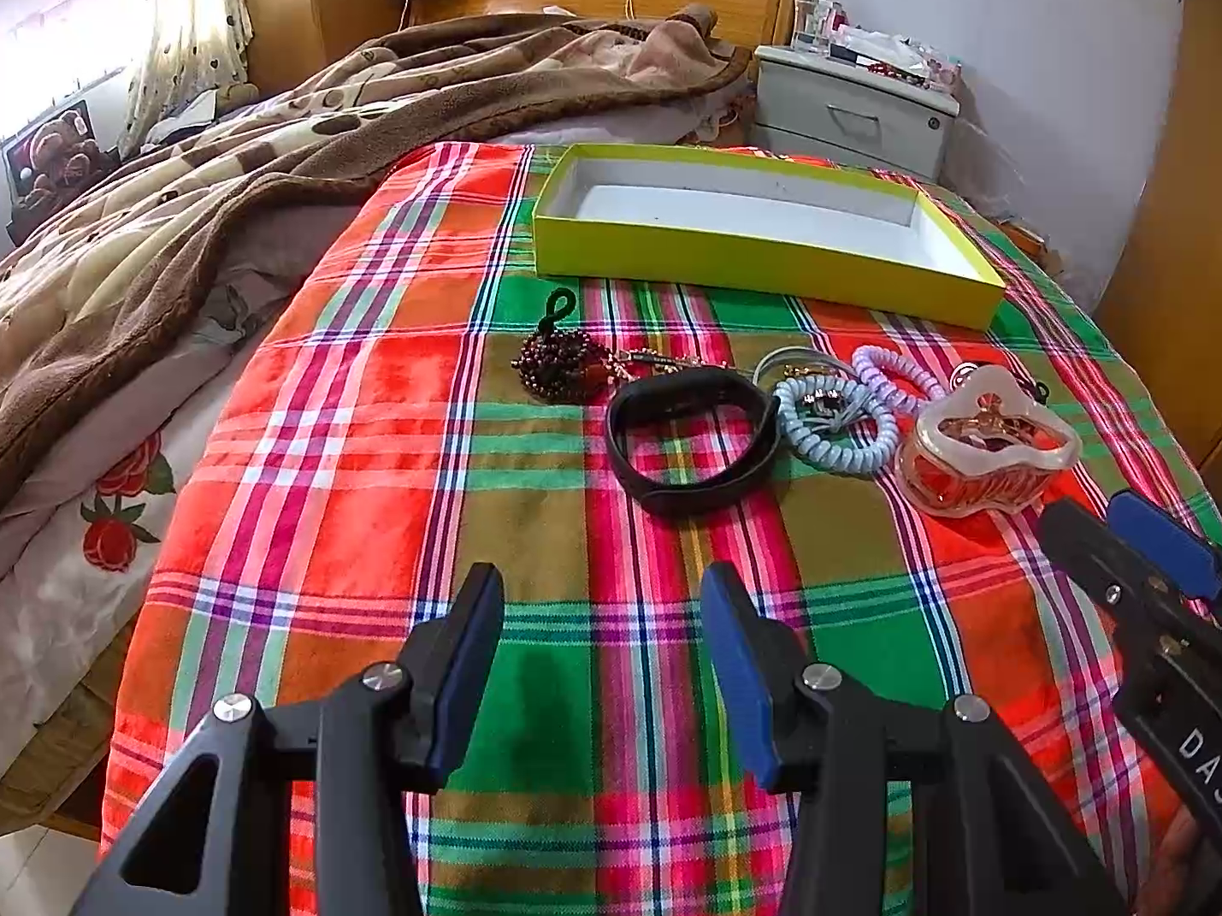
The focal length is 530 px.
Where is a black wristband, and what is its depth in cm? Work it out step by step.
Location: (681, 393)
Opposite edges: (610, 461), (777, 419)
Size in the image = √((777 − 610)² + (461 − 419)²) = 172 px
Actual size ≈ 6.1 cm
Depth = focal length × actual size / size in the image = 530 × 6.1 / 172 = 18.8 cm
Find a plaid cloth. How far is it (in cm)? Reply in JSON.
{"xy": [381, 451], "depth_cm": 18.7}
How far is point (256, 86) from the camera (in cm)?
159.4
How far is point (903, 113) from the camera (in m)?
0.70
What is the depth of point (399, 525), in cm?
16.5
